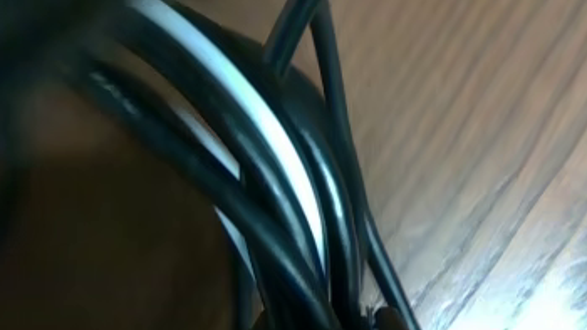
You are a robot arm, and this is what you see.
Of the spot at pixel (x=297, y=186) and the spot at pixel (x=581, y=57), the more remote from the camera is the spot at pixel (x=581, y=57).
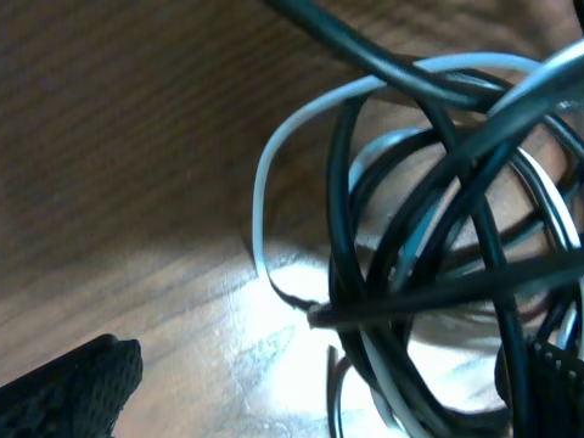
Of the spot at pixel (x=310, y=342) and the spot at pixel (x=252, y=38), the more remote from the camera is the spot at pixel (x=310, y=342).
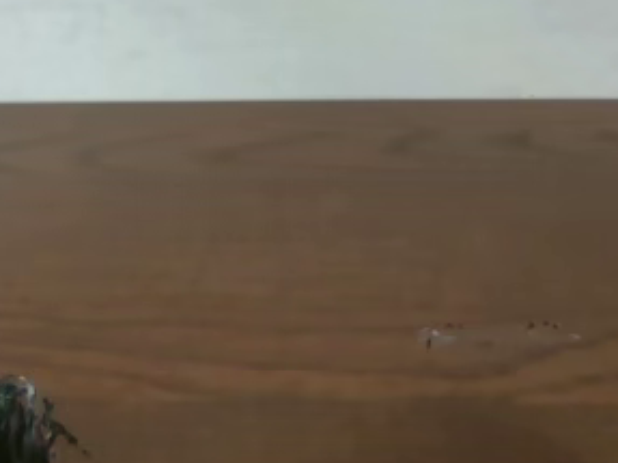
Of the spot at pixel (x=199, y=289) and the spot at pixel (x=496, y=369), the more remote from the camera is the spot at pixel (x=199, y=289).
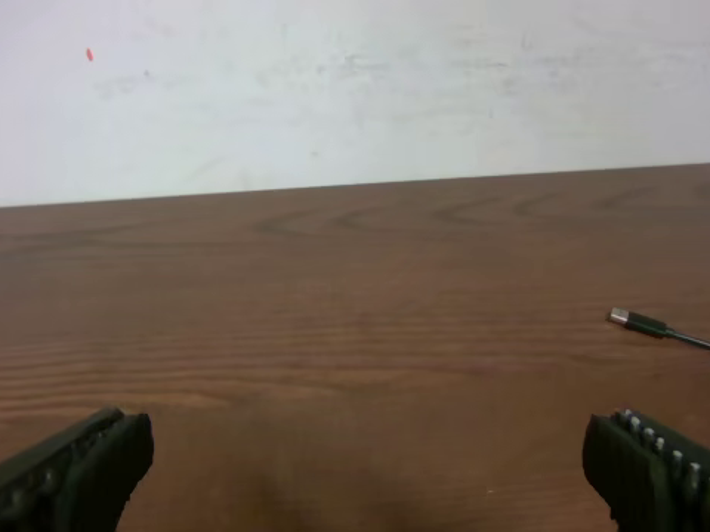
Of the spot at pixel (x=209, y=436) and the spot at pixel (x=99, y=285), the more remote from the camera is the spot at pixel (x=99, y=285).
